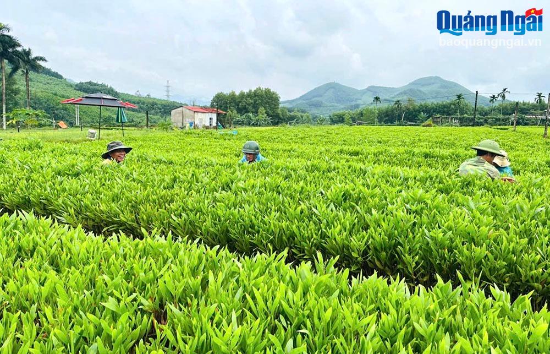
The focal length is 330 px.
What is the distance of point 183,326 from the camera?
145cm

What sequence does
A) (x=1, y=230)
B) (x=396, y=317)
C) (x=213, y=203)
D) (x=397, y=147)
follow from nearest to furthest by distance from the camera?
(x=396, y=317) < (x=1, y=230) < (x=213, y=203) < (x=397, y=147)

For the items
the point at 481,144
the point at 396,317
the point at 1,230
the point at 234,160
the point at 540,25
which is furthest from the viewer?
the point at 540,25

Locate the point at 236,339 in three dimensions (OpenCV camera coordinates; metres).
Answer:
(-0.15, 0.63, 1.28)

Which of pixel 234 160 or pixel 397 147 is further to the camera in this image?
pixel 397 147

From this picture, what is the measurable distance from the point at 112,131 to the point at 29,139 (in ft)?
70.2

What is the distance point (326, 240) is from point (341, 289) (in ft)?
3.16

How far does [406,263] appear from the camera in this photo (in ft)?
8.25

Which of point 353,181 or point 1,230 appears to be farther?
point 353,181

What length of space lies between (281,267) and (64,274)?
4.01ft

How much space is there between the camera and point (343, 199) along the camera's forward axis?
11.9 ft

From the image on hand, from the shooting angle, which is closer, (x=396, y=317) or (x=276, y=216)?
(x=396, y=317)

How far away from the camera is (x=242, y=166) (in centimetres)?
570

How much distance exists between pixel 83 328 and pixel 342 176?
395 centimetres

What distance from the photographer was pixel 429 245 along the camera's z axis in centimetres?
253

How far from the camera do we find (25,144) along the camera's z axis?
8766 millimetres

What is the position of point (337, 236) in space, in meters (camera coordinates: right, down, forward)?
(0.50, 0.48, 2.64)

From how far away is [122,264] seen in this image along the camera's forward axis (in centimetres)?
199

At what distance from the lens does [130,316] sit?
152 centimetres

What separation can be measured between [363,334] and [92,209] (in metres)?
3.43

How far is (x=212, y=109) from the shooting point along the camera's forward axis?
72.0 meters

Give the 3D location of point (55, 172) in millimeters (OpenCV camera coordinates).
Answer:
(-3494, -70, 5203)

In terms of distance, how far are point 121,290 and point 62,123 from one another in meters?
61.3
